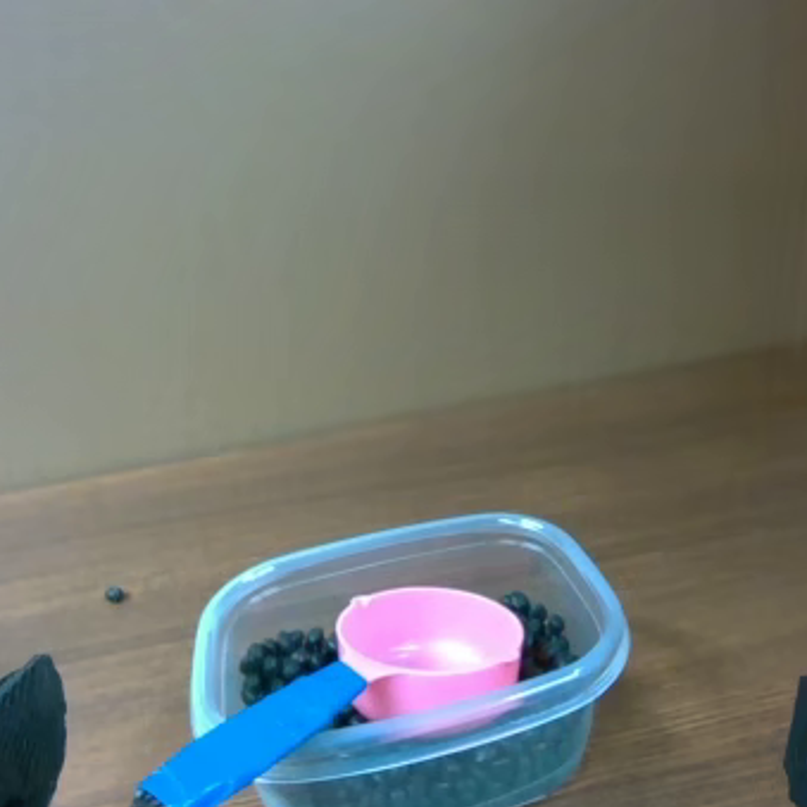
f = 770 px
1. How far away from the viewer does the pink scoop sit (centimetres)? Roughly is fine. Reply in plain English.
The pink scoop sits about 32 cm away.
